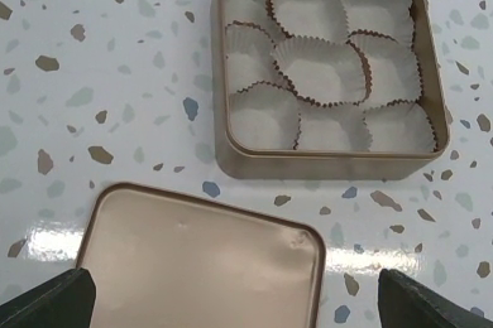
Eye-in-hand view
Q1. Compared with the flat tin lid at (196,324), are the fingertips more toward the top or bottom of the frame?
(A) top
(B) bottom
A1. A

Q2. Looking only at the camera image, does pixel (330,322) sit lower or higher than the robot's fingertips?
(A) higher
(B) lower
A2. B

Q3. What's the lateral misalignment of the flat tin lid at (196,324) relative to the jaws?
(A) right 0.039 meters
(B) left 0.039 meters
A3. B

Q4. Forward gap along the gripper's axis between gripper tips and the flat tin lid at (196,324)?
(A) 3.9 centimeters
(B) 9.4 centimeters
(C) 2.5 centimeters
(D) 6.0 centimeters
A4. B

